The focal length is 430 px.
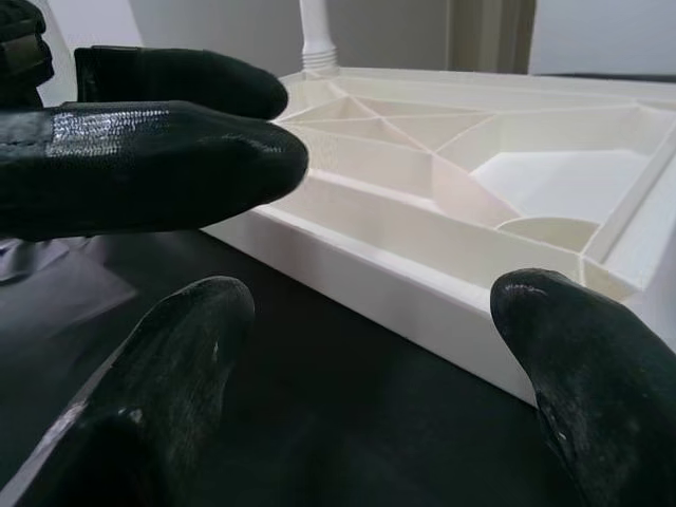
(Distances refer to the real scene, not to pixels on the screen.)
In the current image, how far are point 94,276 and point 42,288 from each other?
0.034 m

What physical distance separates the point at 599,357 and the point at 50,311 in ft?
0.984

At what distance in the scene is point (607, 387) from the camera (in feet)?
0.203

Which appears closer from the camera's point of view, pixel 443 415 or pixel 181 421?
pixel 181 421

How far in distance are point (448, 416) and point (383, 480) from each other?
0.034m

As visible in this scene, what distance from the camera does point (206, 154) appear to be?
0.080 metres

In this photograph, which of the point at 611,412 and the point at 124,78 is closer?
the point at 611,412

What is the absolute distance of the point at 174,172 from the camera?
0.256 ft

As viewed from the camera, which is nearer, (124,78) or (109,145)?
(109,145)

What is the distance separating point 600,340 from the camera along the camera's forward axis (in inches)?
2.61

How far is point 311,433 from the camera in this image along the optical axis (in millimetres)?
160

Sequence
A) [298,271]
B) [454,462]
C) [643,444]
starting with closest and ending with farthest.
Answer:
[643,444], [454,462], [298,271]

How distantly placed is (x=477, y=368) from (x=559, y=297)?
0.307 feet

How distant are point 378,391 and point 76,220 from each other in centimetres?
12.9

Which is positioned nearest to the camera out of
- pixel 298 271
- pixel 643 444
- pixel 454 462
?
pixel 643 444

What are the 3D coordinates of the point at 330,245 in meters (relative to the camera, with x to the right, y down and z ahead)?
(-0.004, -0.001, 0.190)

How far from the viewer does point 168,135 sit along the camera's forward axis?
0.076 meters

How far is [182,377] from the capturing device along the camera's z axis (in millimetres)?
67

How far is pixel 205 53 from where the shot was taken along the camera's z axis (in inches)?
6.08

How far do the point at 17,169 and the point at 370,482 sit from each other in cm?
13.2

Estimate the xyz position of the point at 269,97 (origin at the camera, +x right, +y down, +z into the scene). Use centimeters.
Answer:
(-2.6, -5.7, 16.2)

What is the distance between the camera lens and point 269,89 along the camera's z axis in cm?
16.1

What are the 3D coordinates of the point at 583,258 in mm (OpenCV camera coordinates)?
(74, 3, 127)
